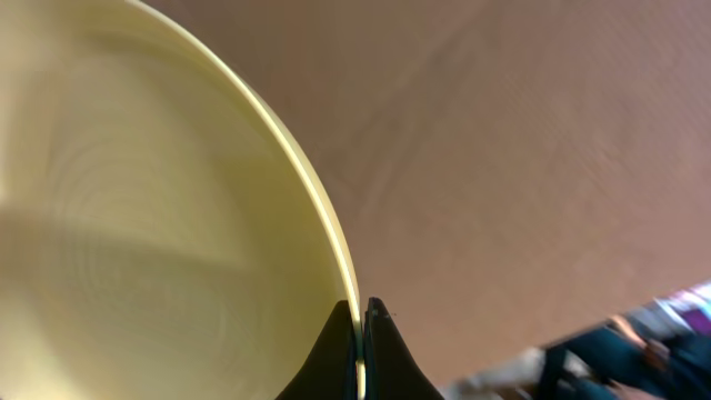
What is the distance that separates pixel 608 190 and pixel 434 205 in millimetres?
191

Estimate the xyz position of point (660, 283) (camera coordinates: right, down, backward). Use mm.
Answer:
(372, 104, -431)

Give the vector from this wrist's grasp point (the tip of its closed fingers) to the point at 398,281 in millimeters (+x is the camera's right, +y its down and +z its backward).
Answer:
(68, 88, -437)

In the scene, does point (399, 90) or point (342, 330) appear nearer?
point (342, 330)

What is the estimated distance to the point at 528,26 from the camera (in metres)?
0.350

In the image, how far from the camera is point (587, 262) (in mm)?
442

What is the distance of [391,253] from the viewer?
0.513 meters

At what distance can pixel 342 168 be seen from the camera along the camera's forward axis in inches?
18.63

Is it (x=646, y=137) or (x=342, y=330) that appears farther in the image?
(x=646, y=137)

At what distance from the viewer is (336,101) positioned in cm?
43.6

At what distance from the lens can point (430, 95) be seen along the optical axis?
40.4 cm

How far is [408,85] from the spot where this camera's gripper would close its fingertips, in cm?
35.6

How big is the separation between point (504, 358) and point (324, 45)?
51.3 cm

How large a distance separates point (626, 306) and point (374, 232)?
0.334 meters

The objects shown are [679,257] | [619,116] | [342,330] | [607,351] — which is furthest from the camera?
[607,351]

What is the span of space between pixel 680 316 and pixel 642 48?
81.47 inches

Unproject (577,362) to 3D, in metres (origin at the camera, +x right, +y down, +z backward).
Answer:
(0.949, 0.695, -1.507)

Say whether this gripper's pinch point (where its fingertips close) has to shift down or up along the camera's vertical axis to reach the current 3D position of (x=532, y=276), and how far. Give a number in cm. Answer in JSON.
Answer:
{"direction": "down", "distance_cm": 6.7}

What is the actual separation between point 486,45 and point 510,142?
0.357ft

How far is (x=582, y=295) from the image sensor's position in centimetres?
46.3

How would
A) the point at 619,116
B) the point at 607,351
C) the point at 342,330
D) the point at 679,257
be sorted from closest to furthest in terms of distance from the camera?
1. the point at 342,330
2. the point at 619,116
3. the point at 679,257
4. the point at 607,351

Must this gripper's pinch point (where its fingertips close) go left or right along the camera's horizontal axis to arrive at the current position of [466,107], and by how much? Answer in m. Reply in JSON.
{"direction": "right", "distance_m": 0.126}

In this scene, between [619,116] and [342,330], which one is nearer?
[342,330]

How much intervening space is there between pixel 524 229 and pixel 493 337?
7.46 inches

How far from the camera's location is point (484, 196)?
17.27 inches

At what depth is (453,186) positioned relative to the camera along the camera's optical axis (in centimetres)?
44.3

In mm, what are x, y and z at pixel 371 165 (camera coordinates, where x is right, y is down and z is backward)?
(25, -42, -461)
